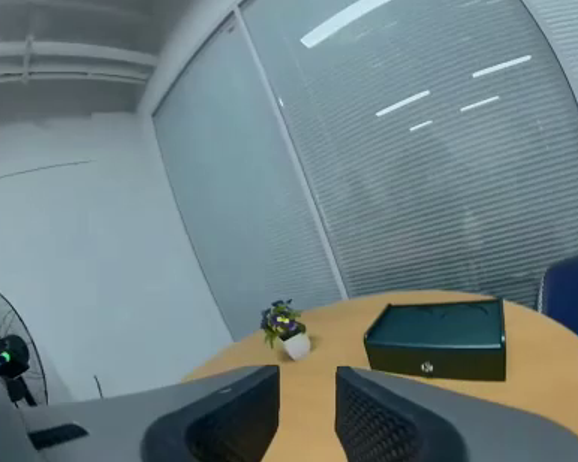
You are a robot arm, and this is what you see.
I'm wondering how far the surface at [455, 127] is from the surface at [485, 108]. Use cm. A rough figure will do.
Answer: 13
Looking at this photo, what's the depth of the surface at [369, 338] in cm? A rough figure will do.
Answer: 38
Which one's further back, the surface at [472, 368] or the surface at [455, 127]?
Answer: surface at [455, 127]
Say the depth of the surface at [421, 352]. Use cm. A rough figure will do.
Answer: 30
